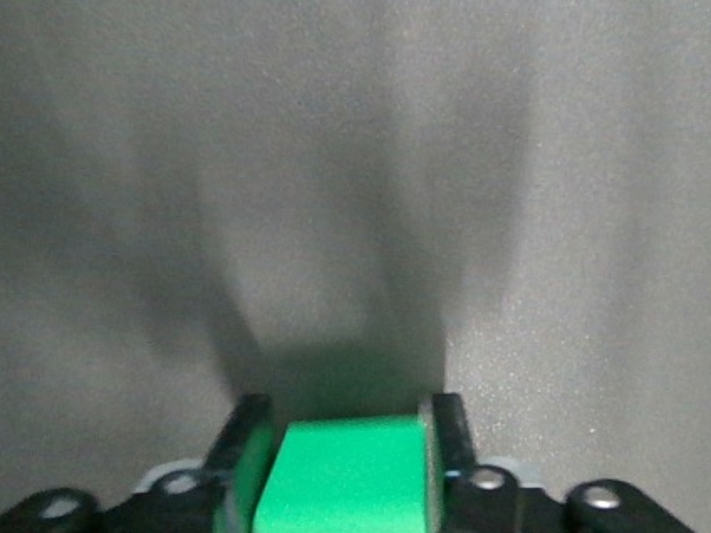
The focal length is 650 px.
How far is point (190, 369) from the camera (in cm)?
16.4
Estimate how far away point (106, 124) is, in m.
0.146
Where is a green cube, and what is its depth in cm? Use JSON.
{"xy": [341, 525], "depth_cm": 13.0}
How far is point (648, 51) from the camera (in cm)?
14.8
